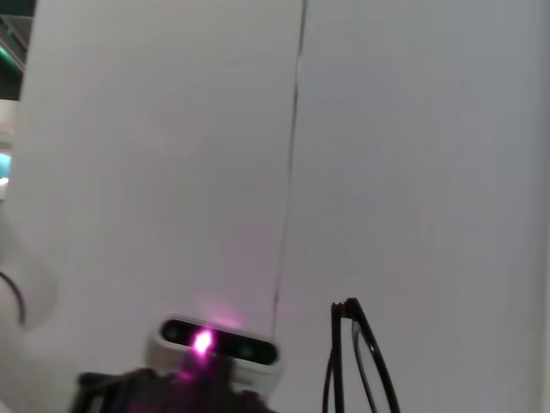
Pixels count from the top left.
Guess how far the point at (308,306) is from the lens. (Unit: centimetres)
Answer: 74.9 centimetres.
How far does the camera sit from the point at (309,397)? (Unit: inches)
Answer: 29.0 inches.
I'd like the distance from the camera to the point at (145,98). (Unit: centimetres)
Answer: 76.1 centimetres.
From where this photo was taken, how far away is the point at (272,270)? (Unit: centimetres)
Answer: 74.9 centimetres.
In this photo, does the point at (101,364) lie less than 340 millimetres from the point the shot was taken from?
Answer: No.
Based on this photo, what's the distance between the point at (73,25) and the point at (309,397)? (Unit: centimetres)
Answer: 63.5 centimetres.
